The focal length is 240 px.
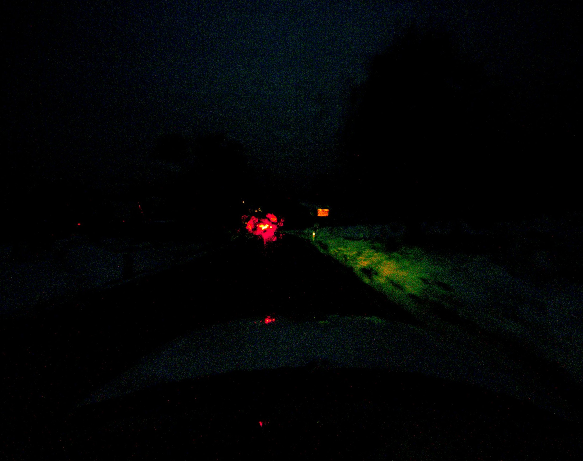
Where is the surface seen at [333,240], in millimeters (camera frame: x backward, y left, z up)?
(-19390, -3443, -837)

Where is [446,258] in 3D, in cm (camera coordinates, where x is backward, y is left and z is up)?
(-574, -388, -70)

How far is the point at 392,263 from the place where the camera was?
269 inches

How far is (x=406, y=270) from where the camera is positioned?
5.85 m

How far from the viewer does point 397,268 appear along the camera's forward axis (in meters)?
6.19

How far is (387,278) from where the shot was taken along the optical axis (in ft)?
19.3

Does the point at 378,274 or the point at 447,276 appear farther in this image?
the point at 378,274

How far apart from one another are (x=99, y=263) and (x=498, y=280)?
26.2 metres

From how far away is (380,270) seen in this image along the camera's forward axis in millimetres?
6494

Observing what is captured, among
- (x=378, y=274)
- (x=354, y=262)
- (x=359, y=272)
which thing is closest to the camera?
(x=378, y=274)

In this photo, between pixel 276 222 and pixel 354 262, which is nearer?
pixel 354 262

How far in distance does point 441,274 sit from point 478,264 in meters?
0.73

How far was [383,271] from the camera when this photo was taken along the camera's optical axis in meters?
6.35

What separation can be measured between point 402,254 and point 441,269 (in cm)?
232

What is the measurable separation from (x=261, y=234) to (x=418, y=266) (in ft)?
131

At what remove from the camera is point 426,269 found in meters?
5.45

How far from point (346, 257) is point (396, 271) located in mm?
3676

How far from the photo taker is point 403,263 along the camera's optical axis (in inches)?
257

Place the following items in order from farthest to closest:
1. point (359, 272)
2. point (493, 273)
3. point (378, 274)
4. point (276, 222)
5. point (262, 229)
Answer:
point (276, 222) > point (262, 229) > point (359, 272) > point (378, 274) > point (493, 273)

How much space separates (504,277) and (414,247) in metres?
4.14

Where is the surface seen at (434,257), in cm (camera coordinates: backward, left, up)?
(-612, -380, -71)

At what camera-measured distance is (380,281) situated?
5877 millimetres
